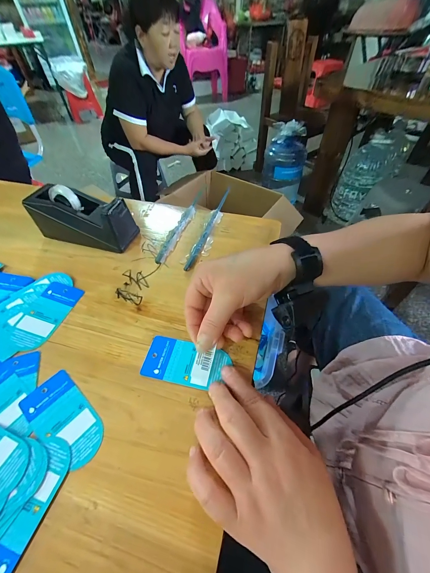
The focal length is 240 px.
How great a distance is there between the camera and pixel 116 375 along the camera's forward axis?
25.6 cm

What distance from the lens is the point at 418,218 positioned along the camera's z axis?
30.8 centimetres

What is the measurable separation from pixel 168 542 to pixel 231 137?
7.615ft

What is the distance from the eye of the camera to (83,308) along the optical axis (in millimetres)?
313

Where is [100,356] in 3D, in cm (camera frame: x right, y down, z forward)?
(-12.7, 7.7, 27.0)

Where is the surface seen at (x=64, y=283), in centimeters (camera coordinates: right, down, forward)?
(-20.6, -0.4, 33.4)

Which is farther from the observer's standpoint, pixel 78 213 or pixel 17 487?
pixel 78 213

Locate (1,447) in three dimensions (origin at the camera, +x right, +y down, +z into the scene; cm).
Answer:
(-18.7, 14.1, 21.4)

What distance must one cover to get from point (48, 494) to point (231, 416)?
160mm

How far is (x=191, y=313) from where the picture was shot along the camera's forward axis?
0.26 metres

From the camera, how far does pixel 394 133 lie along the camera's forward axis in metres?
1.38

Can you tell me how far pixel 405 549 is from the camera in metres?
0.20

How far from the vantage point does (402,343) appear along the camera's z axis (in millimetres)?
461

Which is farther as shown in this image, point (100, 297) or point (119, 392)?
point (100, 297)

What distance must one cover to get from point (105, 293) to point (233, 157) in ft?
6.96

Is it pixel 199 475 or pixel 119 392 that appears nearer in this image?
pixel 199 475

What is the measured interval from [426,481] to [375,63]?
227.5cm

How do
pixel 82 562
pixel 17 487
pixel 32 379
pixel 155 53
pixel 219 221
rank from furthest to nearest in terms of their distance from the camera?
pixel 155 53 > pixel 219 221 > pixel 32 379 > pixel 17 487 > pixel 82 562

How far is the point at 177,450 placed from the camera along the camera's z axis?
0.21 m

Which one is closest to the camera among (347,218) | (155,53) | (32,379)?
(32,379)

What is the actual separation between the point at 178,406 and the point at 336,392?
1.149 ft

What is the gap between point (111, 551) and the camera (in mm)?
176

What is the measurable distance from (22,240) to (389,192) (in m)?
1.85
